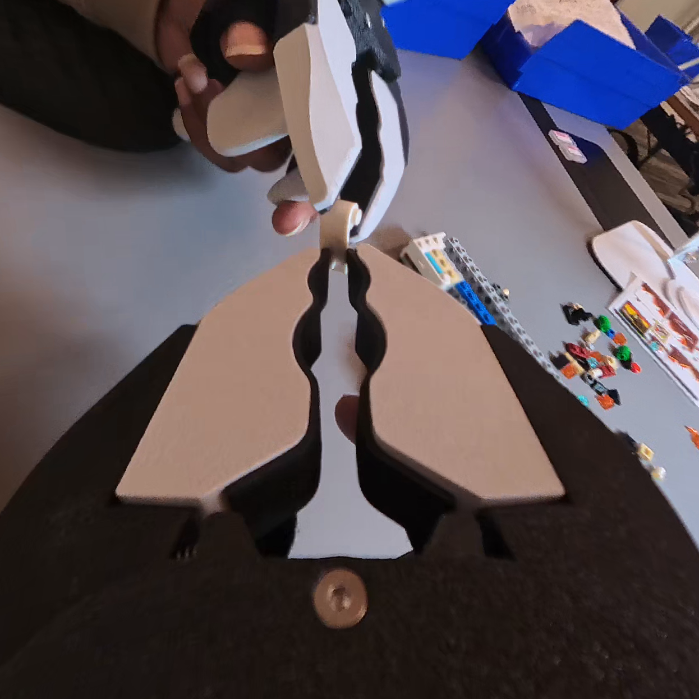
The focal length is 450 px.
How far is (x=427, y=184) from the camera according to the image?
1.119 feet

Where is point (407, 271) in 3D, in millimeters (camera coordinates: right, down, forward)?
(15, -21, 112)

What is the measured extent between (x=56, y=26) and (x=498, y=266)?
12.22 inches

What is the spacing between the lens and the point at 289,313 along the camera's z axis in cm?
9.8

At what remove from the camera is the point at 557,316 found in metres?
0.336

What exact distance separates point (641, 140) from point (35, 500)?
145.53 inches

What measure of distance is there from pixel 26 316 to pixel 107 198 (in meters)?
0.069

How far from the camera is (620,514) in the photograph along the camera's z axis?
0.218 ft

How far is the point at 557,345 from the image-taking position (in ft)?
1.047

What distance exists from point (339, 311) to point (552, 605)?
0.634ft

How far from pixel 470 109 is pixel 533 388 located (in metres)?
0.465

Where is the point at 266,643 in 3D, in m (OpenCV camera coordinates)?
(-0.009, 0.029, 0.051)

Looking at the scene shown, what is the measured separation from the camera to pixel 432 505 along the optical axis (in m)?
0.072

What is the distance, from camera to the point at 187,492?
2.66 inches

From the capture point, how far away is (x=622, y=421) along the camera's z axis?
31.2cm

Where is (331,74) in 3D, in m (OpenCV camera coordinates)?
(-0.005, -0.082, 0.122)

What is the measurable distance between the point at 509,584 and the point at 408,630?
0.012m

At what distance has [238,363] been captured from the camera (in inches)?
3.41
